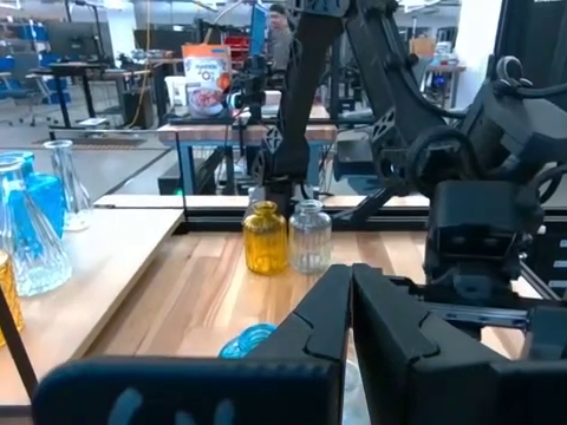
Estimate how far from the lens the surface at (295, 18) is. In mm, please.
around 468 mm

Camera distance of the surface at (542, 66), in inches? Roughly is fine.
around 129 in

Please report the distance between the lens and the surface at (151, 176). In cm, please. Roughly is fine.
around 356 cm

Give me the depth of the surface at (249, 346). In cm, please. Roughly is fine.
around 29 cm

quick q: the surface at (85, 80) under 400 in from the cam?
yep

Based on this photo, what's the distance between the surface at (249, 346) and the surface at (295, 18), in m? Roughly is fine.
around 0.38 m

